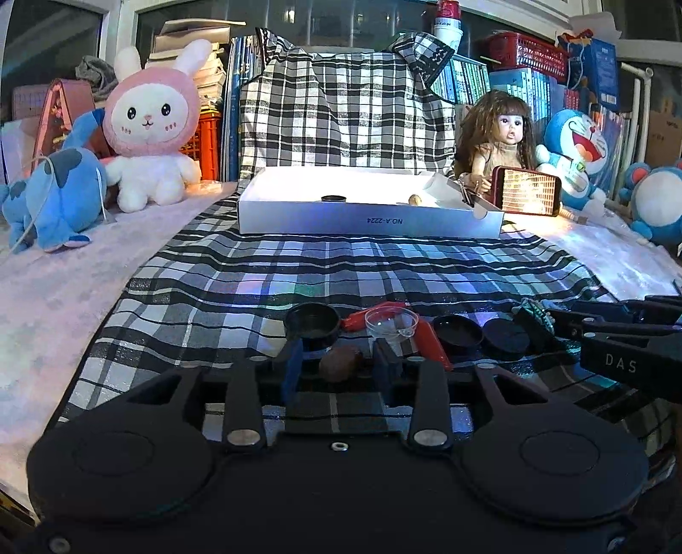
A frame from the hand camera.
depth difference (the surface at (369, 236) farther than the surface at (392, 536)) (centimeters)	29.2
d(the white box at (367, 217), the surface at (140, 210)) (centimeters)	35.1
farther one between the white box at (367, 217) and the surface at (474, 87)	surface at (474, 87)
